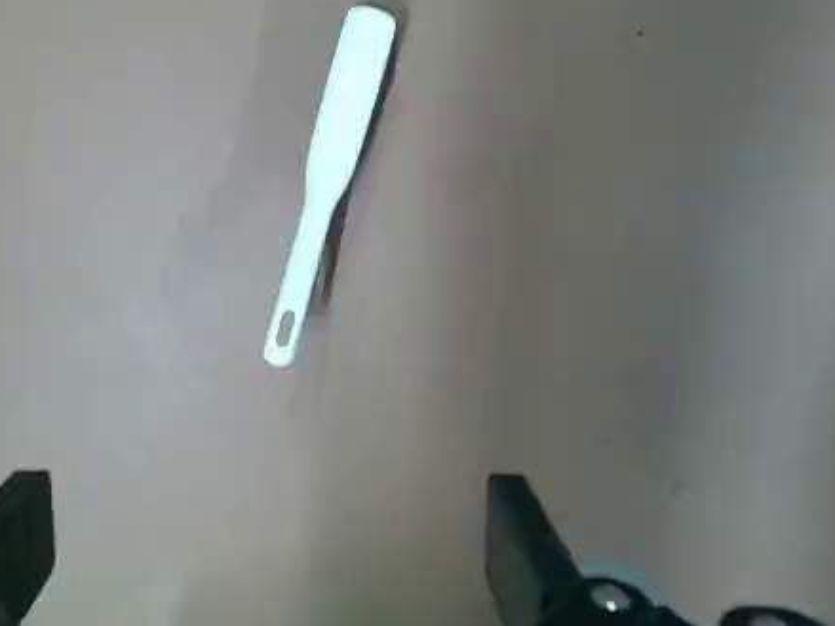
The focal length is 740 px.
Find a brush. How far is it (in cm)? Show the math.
Pixel: (326, 183)
Edges: (273, 364), (375, 7)
Size in the image = √((375 - 273)² + (364 - 7)²) = 371 px
Actual size ≈ 27.8 cm
Distance from the camera = focal length × actual size / size in the image = 740 × 27.8 / 371 = 55.5 cm
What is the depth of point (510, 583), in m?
0.119
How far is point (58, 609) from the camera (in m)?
0.679
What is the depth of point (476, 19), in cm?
58.9
